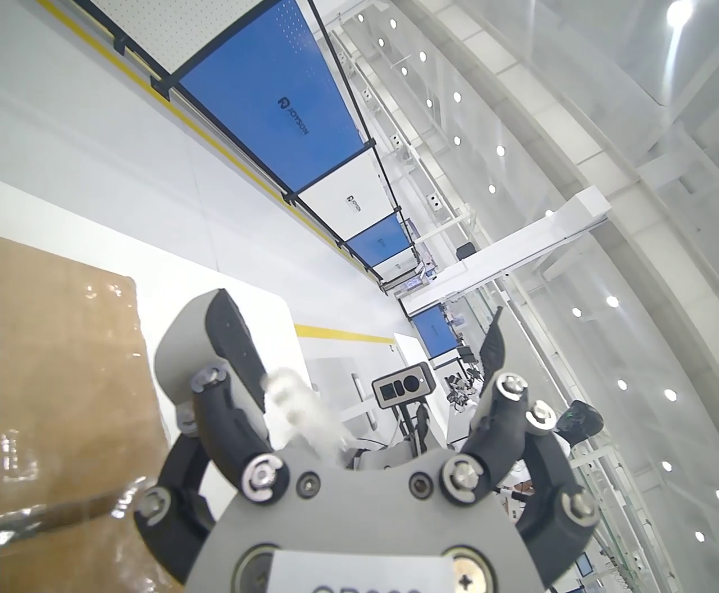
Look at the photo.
For this image, is the spot at pixel (306, 3) less than 2 feet away from the camera?
no
Depth of the spot at pixel (603, 104) from the viewer? Round it. Write numbers in words.
nineteen feet
Tell me the distance between the spot at pixel (513, 75) and the spot at pixel (631, 237). Round it. Write numbers in words.
seventeen feet
